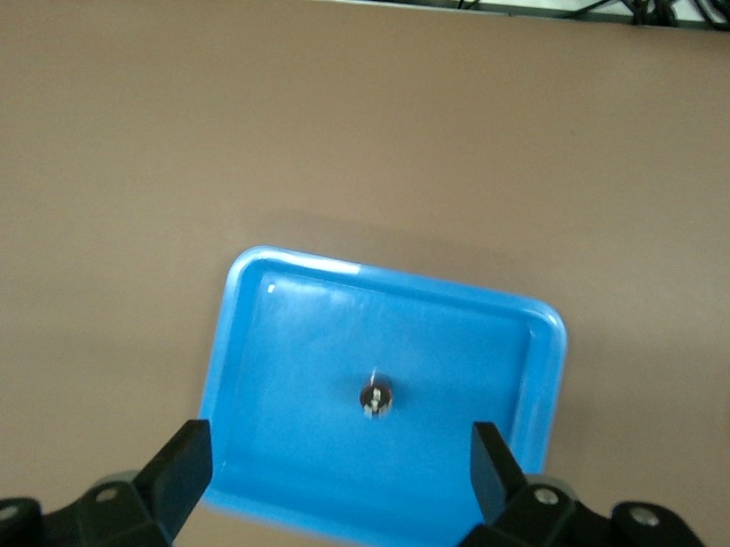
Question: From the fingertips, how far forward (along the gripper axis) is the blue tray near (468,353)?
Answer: The gripper's remaining advance to be level with the blue tray near (468,353) is 283 mm.

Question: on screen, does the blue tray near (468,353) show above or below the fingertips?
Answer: The blue tray near (468,353) appears above the fingertips in the camera image.

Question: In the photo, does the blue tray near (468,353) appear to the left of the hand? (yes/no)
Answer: No.

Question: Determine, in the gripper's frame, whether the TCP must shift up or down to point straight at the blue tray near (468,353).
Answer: To aim directly at the blue tray near (468,353), the end effector must shift, in its own frame, down.

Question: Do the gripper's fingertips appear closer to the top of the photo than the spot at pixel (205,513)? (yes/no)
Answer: Yes.

